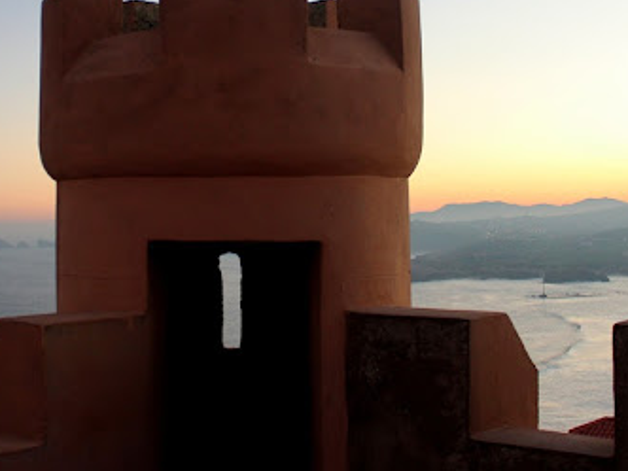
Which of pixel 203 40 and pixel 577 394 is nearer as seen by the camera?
pixel 203 40

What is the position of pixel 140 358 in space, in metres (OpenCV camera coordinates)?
(-1.11, 0.79, 5.74)

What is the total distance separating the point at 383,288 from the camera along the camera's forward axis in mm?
6284

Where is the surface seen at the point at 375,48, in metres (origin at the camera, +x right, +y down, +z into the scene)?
(0.42, -1.31, 6.32)

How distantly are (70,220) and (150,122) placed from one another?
108 centimetres

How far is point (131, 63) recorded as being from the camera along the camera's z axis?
5.88 m

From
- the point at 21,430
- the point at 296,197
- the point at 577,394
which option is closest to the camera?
the point at 21,430

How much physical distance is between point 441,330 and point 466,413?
0.47 m

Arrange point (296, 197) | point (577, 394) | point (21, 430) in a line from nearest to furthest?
point (21, 430) < point (296, 197) < point (577, 394)

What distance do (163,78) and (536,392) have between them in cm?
307

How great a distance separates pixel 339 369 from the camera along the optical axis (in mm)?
5725

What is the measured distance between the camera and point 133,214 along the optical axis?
5.95 meters

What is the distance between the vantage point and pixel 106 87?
5.87 meters

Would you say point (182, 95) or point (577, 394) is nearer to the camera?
point (182, 95)

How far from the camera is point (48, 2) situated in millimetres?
6448

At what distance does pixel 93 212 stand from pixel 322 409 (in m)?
2.05

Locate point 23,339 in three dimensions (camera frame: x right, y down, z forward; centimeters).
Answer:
(-165, 59, 501)

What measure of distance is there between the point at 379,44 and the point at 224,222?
5.68 ft

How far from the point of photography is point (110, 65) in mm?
5981

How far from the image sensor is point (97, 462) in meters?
5.35

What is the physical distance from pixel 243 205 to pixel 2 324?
1.69m

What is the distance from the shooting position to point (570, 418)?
4380cm

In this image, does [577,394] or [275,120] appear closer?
[275,120]
